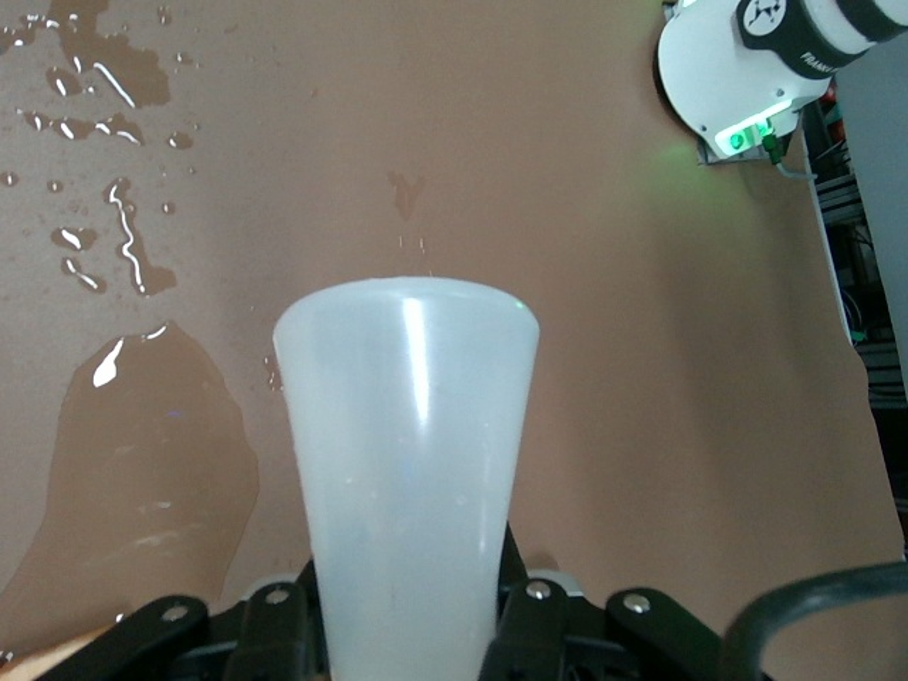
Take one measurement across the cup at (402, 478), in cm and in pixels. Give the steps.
Actual span ≈ 5.1 cm
Edges: (301, 478), (512, 478)
Apparent span = 512 - 301 = 211 px
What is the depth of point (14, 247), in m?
0.33
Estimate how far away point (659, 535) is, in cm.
52.7
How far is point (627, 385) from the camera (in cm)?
52.8
